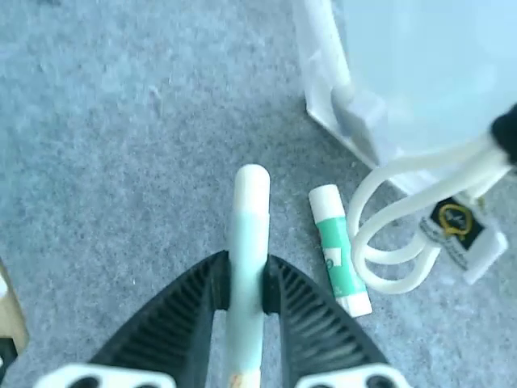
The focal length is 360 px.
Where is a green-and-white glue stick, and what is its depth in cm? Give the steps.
Position in the image: (339, 250)
Opposite edges: (320, 186), (356, 316)
Apparent span = √((356 − 320)² + (316 − 186)²) = 135 px
Real span ≈ 8.2 cm
Depth = focal length × real span / apparent span = 360 × 8.2 / 135 = 21.9 cm
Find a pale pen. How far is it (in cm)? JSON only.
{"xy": [247, 218], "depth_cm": 11.3}
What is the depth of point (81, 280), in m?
0.208
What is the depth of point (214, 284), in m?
0.110
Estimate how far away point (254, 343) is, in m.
0.117
